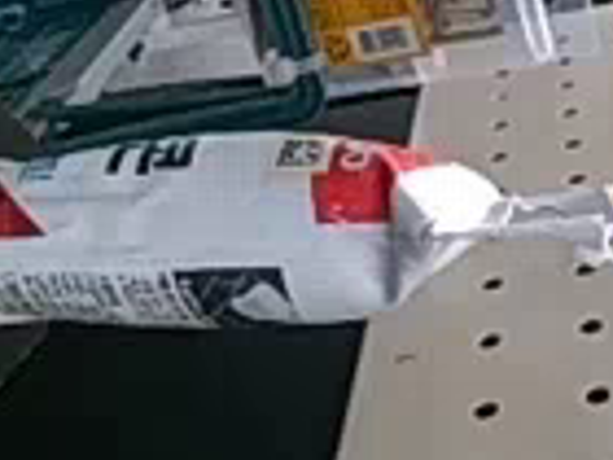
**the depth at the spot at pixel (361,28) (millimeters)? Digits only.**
304

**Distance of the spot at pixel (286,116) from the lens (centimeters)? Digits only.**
32.5

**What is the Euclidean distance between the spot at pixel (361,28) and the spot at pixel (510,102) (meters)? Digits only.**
0.133

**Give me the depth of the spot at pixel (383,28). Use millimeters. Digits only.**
301

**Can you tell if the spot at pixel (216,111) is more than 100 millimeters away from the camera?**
Yes.

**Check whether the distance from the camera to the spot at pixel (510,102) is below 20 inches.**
Yes.

